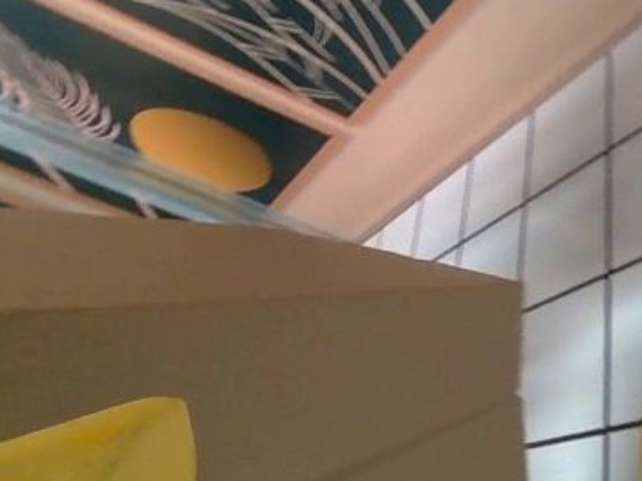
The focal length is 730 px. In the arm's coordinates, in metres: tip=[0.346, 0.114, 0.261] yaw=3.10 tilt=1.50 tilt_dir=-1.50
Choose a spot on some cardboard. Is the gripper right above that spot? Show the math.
Cardboard: at (346, 375)
Where the gripper would land: right of the image
Error right in the image ≈ -0.072 m
Error up in the image ≈ 0.071 m
Image right, in the arm's axes = (cos(yaw), sin(yaw)) = (cos(3.10), sin(3.10)) = (-0.999, 0.042)
Image up, in the arm's axes = (-sin(yaw), cos(yaw)) = (-0.042, -0.999)
Move = error right * image right + error up * image up = -0.072 * (-0.999, 0.042) + 0.071 * (-0.042, -0.999) = (0.069, -0.074) m
Goal = tip + move = (0.346, 0.114) + (0.069, -0.074) = (0.415, 0.040) m
Distance to move = sqrt(0.069^2 + (-0.074)^2) = 0.101 m
Lined up (within 0.02 m)? 0.101 >= 0.02, so no
